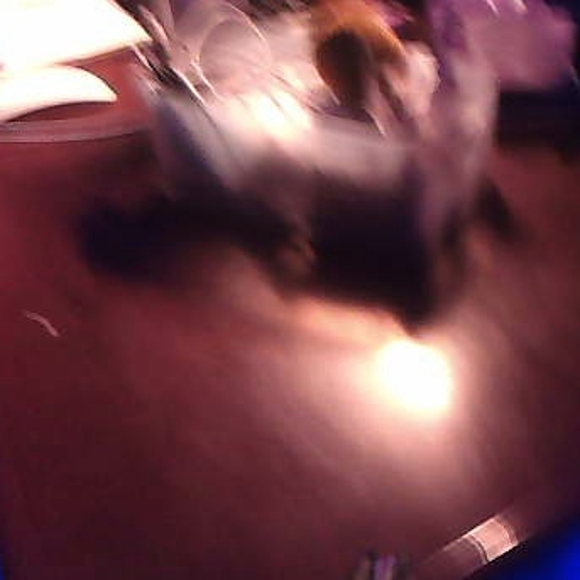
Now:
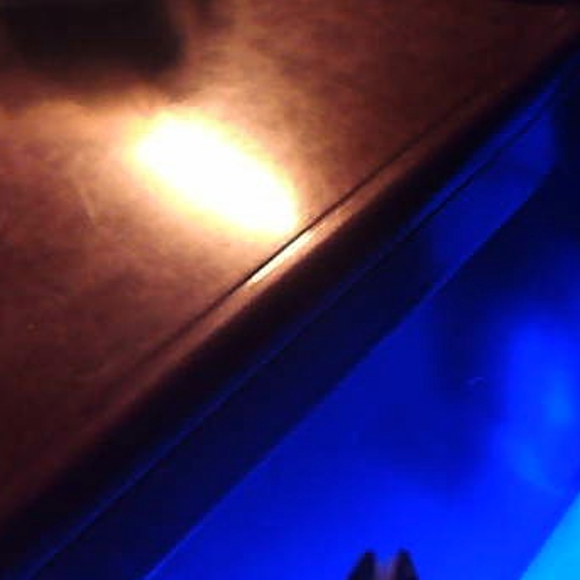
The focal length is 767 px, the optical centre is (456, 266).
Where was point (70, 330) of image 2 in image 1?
[337, 554]
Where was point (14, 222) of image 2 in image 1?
[307, 441]
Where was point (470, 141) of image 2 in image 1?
out of view
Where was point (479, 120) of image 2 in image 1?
out of view
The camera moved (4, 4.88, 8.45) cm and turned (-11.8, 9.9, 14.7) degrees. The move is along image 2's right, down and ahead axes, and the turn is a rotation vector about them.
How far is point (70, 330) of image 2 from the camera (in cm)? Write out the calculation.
In image 1: (337, 554)
Lens distortion: small
With the camera's turn undone = (337, 554) rotated by (11.8, -9.9, -14.7) degrees = (265, 429)
Shift in x = 265 − 70 = 195 px
Pixels from centre = 265 − 456 = -191 px
Depth = (focal length × move right − pixels from centre × move ahead) ÷ shift = (767 × 4 − (-191) × 8.45) ÷ 195 = (3068 − (-1613.95)) ÷ 195 = 4681.95 ÷ 195 = 24.0 cm
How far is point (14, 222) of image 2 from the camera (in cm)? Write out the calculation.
In image 1: (307, 441)
Lens distortion: small
With the camera's turn undone = (307, 441) rotated by (11.8, -9.9, -14.7) degrees = (202, 335)
Shift in x = 202 − 14 = 188 px
Pixels from centre = 202 − 456 = -254 px
Depth = (focal length × move right − pixels from centre × move ahead) ÷ shift = (767 × 4 − (-254) × 8.45) ÷ 188 = (3068 − (-2146.3)) ÷ 188 = 5214.3 ÷ 188 = 27.7 cm
